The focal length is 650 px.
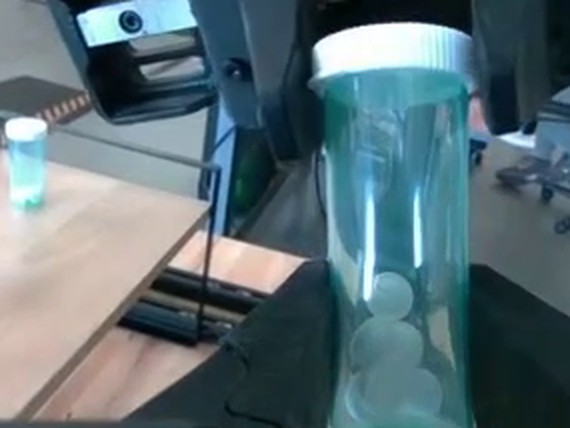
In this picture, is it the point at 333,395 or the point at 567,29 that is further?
the point at 567,29

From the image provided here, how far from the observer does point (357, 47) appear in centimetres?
9.9

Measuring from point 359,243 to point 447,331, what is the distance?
1.8 centimetres

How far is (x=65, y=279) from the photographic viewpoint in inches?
16.73

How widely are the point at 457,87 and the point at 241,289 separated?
577mm

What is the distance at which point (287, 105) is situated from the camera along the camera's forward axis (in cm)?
11.9

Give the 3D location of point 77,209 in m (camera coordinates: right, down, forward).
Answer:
(-0.154, -0.004, 0.502)

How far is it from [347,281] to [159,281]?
0.579 m

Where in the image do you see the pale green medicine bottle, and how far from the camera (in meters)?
(393,251), 0.096 meters

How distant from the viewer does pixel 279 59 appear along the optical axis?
119 mm

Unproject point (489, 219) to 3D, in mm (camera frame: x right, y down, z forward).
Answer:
(937, 22, 2899)

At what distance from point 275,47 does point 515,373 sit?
72 millimetres

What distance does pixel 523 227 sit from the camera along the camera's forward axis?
288.5cm

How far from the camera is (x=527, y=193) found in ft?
10.529

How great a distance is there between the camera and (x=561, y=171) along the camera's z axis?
10.502 ft

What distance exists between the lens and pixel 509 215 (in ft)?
9.755

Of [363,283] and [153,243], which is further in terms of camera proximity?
[153,243]
